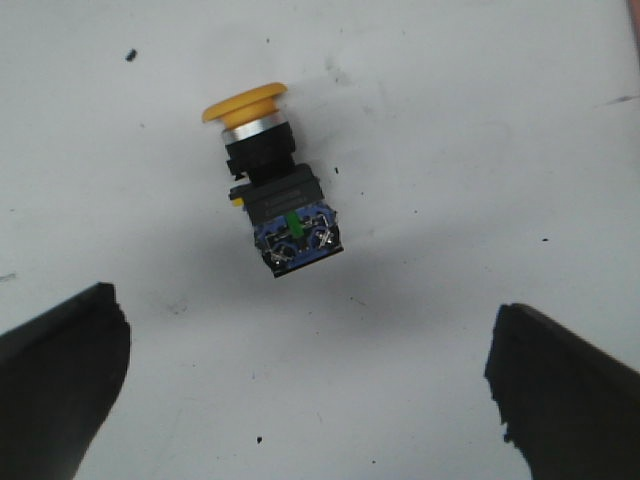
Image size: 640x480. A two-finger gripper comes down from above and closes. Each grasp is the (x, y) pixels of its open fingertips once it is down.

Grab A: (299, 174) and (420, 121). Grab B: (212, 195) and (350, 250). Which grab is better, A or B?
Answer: B

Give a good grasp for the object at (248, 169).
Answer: [[208, 207], [331, 158]]

